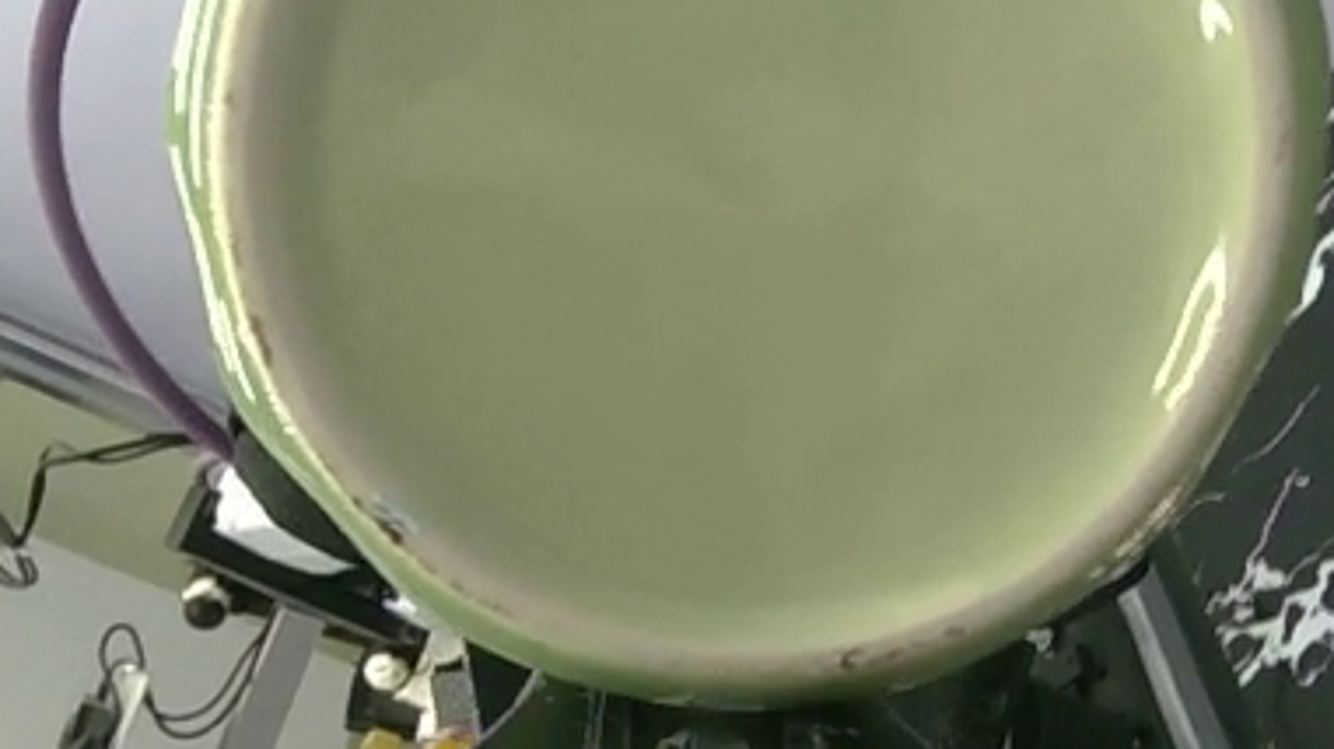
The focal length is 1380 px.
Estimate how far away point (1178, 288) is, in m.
0.101
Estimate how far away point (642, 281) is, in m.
0.098
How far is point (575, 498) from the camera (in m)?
0.100
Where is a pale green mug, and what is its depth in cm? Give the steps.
Position in the image: (751, 85)
Edges: (176, 141), (1321, 141)
Size in pixels = 1321 − 176 = 1145 px
True size ≈ 8.0 cm
Distance from the camera = focal length × true size ÷ size in pixels = 1380 × 8.0 ÷ 1145 = 9.6 cm
